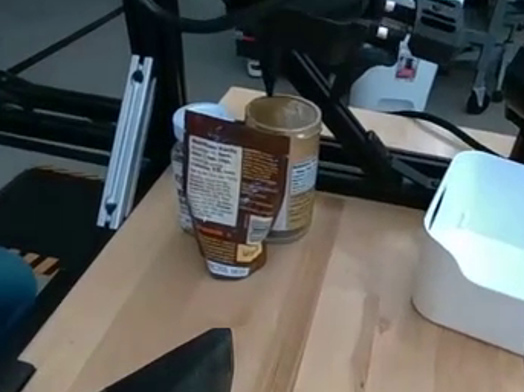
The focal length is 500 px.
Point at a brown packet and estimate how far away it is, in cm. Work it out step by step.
Pixel: (234, 177)
Edge pixels: (233, 278), (237, 123)
Apparent size = √((237 - 233)² + (278 - 123)²) = 155 px
Actual size ≈ 12.0 cm
Distance = focal length · actual size / apparent size = 500 · 12.0 / 155 = 38.7 cm
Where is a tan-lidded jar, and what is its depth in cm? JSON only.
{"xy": [283, 115], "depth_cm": 37.5}
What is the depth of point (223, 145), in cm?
34.4
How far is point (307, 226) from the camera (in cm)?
43.8
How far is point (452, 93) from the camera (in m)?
2.642
